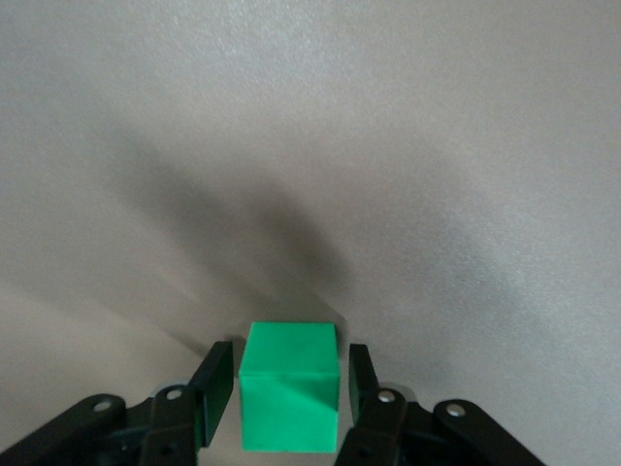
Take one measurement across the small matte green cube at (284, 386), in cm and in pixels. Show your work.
Physical span ≈ 3.2 cm
Edge pixels: (239, 386), (338, 388)
Span in pixels = sqrt((338 - 239)^2 + (388 - 386)^2) = 99 px
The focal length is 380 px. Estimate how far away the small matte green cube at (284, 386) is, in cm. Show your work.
Depth = focal length * physical span / span in pixels = 380 * 3.2 / 99 = 12.3 cm
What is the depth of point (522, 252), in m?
0.146
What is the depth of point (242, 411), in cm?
11.9
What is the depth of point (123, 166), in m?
0.140
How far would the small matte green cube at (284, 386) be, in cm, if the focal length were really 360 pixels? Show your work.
Depth = focal length * physical span / span in pixels = 360 * 3.2 / 99 = 11.6 cm
